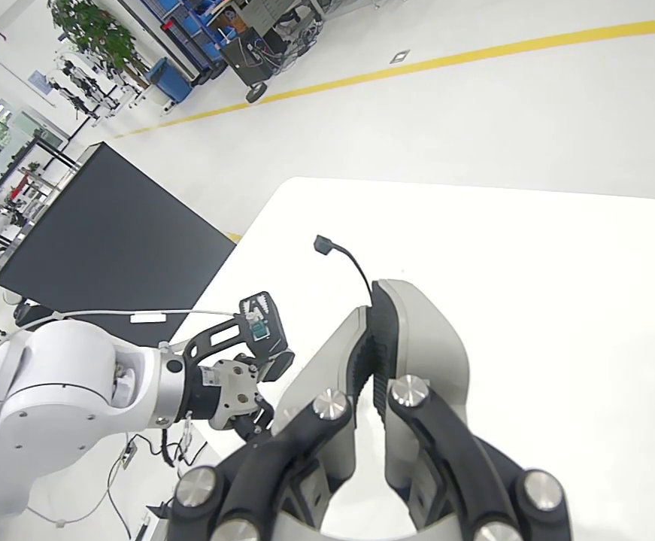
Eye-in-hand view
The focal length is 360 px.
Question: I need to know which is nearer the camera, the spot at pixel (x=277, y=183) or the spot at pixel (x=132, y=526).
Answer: the spot at pixel (x=132, y=526)

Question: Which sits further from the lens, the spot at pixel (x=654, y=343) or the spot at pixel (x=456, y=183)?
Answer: the spot at pixel (x=456, y=183)

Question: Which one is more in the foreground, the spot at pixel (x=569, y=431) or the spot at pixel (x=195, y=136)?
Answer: the spot at pixel (x=569, y=431)

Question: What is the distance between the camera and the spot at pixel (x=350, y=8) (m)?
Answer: 4.29 m

